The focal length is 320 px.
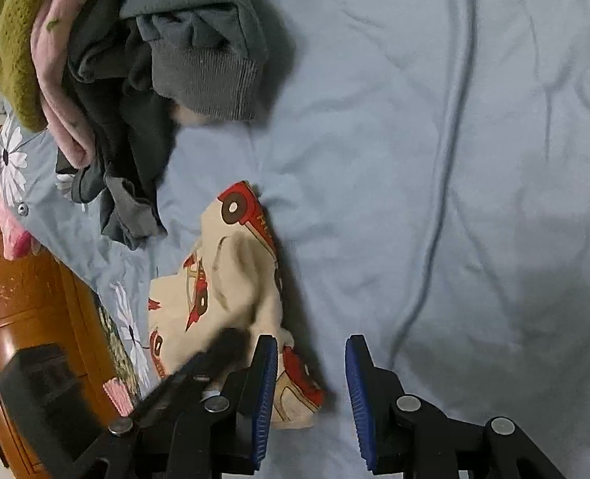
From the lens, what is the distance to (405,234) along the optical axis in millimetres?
159

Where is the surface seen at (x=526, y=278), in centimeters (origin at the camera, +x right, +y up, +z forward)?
(10.4, -1.5, 11.6)

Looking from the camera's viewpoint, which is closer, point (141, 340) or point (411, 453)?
point (411, 453)

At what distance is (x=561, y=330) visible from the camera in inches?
4.08

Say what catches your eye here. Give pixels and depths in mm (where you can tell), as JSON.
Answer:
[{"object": "olive knit", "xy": [20, 17]}, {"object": "sheet", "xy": [491, 167], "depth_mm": 122}]

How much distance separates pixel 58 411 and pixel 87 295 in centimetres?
116.4

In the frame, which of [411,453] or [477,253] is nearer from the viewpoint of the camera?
[411,453]

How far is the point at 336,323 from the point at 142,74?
0.843ft

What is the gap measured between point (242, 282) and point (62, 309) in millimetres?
1161

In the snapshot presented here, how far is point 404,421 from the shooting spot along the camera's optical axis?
6.8cm

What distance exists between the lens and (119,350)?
86.2 cm

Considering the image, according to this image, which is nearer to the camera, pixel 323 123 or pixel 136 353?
pixel 323 123

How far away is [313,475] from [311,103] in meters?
0.320

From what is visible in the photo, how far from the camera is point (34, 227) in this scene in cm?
57.3

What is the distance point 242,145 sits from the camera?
0.243m

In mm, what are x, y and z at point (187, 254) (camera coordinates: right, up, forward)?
(-120, -15, 343)

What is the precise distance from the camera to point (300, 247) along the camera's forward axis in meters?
0.215

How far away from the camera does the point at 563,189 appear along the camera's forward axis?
0.325 feet
